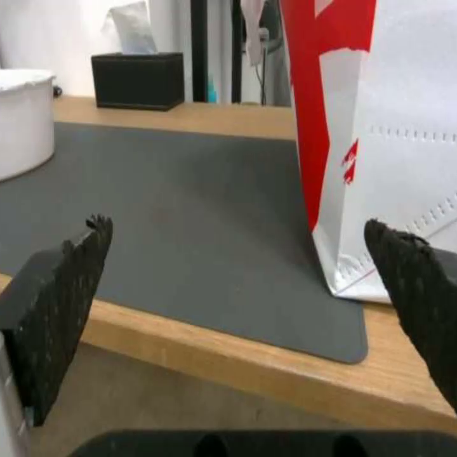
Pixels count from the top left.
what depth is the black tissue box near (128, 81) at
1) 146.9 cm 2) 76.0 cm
2)
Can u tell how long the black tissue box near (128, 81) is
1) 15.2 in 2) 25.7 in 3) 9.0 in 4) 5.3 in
3)
